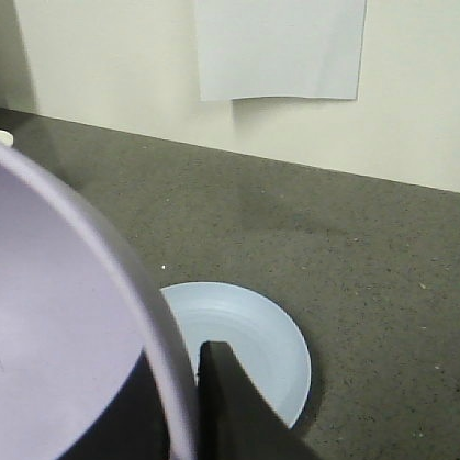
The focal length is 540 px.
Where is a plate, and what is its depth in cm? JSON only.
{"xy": [231, 313], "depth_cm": 58.5}
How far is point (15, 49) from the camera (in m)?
1.01
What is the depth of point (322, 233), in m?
0.69
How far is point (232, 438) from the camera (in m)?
0.08
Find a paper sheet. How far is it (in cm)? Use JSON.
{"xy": [262, 48], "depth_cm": 70.9}
